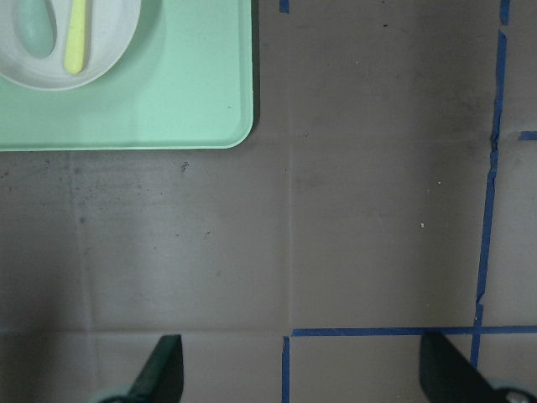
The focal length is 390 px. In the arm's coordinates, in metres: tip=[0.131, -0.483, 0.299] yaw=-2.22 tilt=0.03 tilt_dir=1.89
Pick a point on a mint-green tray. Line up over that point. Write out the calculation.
Mint-green tray: at (178, 90)
Spot straight below the gripper: (286, 220)
Gap right in the image ≈ -0.118 m
Gap up in the image ≈ 0.150 m
Image right, in the arm's axes = (cos(yaw), sin(yaw)) = (cos(-2.22), sin(-2.22)) = (-0.605, -0.797)
Image up, in the arm's axes = (-sin(yaw), cos(yaw)) = (0.797, -0.605)
Move = gap right × image right + gap up × image up = -0.118 × (-0.605, -0.797) + 0.150 × (0.797, -0.605) = (0.191, 0.003) m
New position = tip + move = (0.131, -0.483) + (0.191, 0.003) = (0.322, -0.480) m
Length of the move = √(0.191² + 0.003²) = 0.191 m
Lined up to begin with (within 0.02 m)? 0.191 ≥ 0.02, so no
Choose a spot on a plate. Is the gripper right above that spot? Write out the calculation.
Plate: at (112, 23)
Spot straight below the gripper: (286, 220)
Gap right in the image ≈ -0.184 m
Gap up in the image ≈ 0.222 m
Image right, in the arm's axes = (cos(yaw), sin(yaw)) = (cos(-2.22), sin(-2.22)) = (-0.605, -0.797)
Image up, in the arm's axes = (-sin(yaw), cos(yaw)) = (0.797, -0.605)
Move = gap right × image right + gap up × image up = -0.184 × (-0.605, -0.797) + 0.222 × (0.797, -0.605) = (0.288, 0.012) m
New position = tip + move = (0.131, -0.483) + (0.288, 0.012) = (0.419, -0.471) m
Length of the move = √(0.288² + 0.012²) = 0.288 m
Lined up (within 0.02 m)? 0.288 ≥ 0.02, so no
